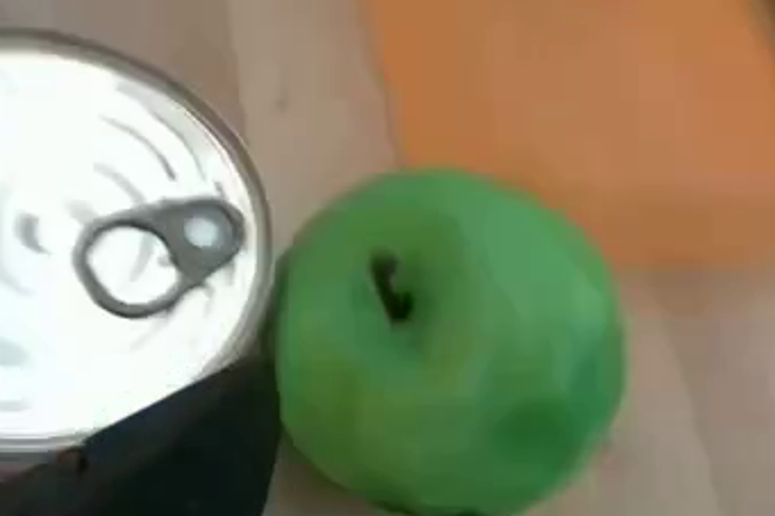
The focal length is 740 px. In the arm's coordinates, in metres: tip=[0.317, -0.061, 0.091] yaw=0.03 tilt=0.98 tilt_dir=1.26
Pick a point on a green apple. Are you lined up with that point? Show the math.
Green apple: at (446, 373)
Going straight down, the gripper lands at: (444, 439)
Offset right in the picture ≈ -0.002 m
Offset up in the picture ≈ 0.011 m
Picture right, in the arm's axes = (cos(yaw), sin(yaw)) = (cos(0.03), sin(0.03)) = (1.000, 0.030)
Picture up, in the arm's axes = (-sin(yaw), cos(yaw)) = (-0.030, 1.000)
Move = offset right × picture right + offset up × picture up = -0.002 × (1.000, 0.030) + 0.011 × (-0.030, 1.000) = (-0.002, 0.011) m
Goal = tip + move = (0.317, -0.061) + (-0.002, 0.011) = (0.315, -0.050) m
Length of the move = √((-0.002)² + 0.011²) = 0.011 m
Lined up (within 0.02 m)? 0.011 < 0.02, so yes
